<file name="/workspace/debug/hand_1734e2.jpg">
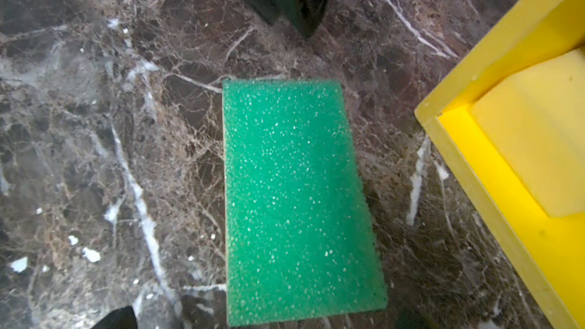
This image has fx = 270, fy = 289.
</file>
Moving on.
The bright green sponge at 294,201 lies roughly 6.5 centimetres from the fingertips.
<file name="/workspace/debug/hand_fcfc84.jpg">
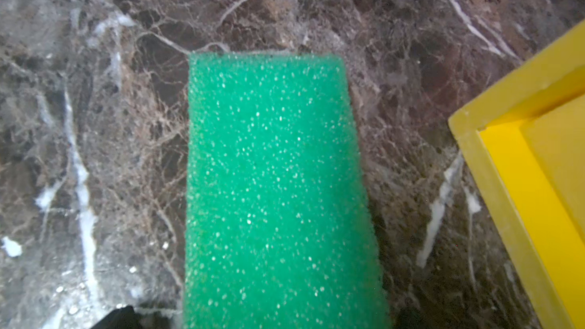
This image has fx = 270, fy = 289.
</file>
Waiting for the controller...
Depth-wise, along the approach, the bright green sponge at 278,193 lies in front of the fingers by 3.7 centimetres.
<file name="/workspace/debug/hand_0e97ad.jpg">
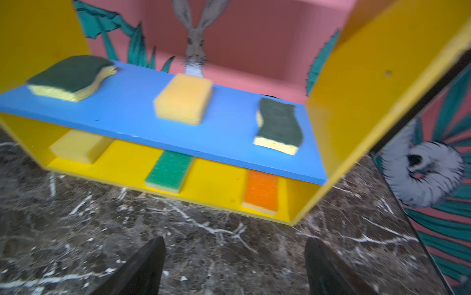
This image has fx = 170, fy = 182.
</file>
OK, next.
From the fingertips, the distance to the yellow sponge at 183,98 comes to 22.5 centimetres.
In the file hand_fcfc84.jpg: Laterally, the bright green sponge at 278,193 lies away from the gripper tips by 0.8 centimetres right.
